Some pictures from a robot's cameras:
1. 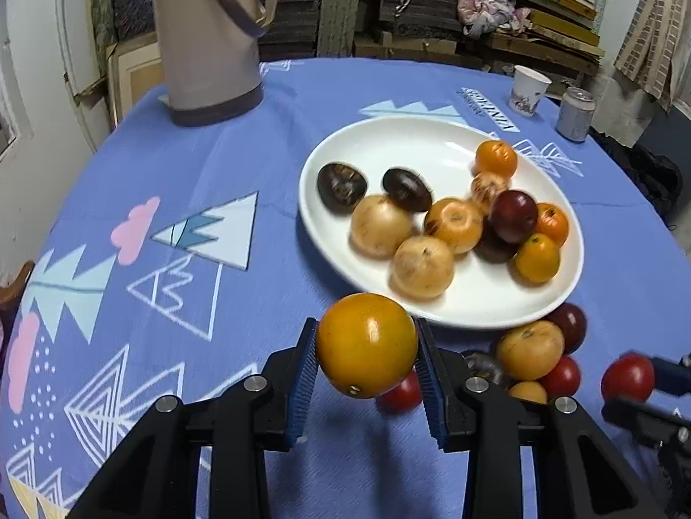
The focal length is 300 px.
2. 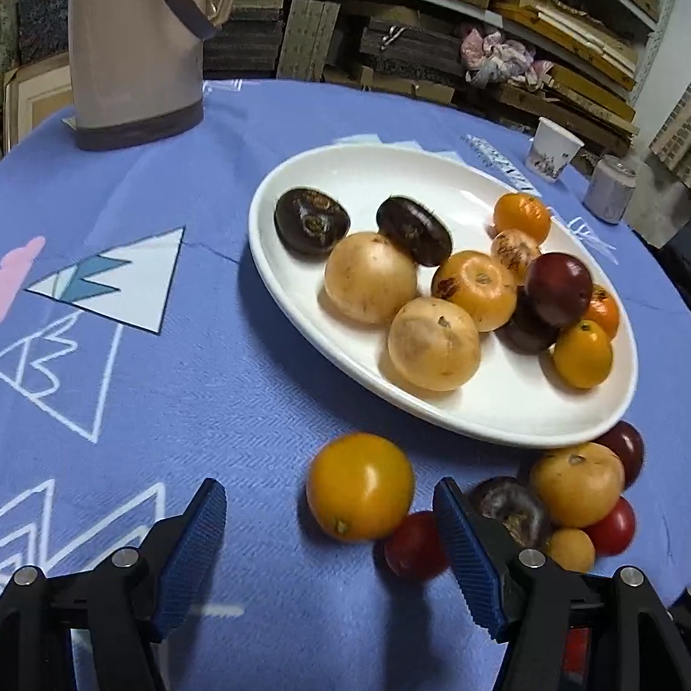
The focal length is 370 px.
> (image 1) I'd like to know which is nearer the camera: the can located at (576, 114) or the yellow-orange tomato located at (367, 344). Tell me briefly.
Looks like the yellow-orange tomato.
